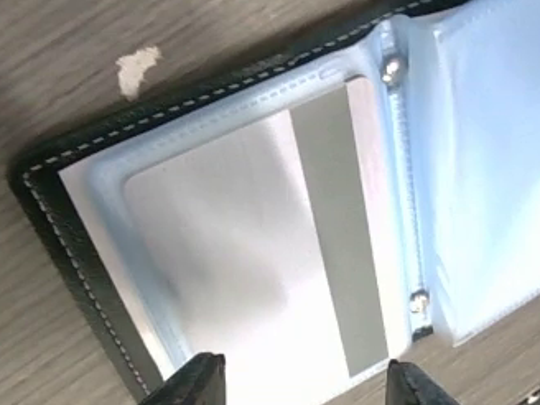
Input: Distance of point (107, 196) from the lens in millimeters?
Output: About 137 mm.
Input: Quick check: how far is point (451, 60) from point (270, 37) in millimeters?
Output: About 39 mm.
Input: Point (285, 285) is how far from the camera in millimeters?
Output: About 166 mm.
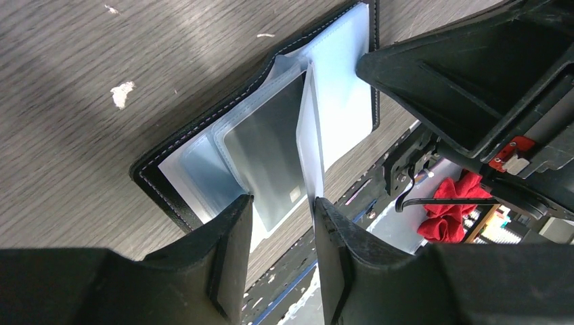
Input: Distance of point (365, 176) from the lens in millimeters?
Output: About 285 mm.
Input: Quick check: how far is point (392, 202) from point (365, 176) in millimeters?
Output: About 117 mm.
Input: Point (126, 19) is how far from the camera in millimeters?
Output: About 93 mm.
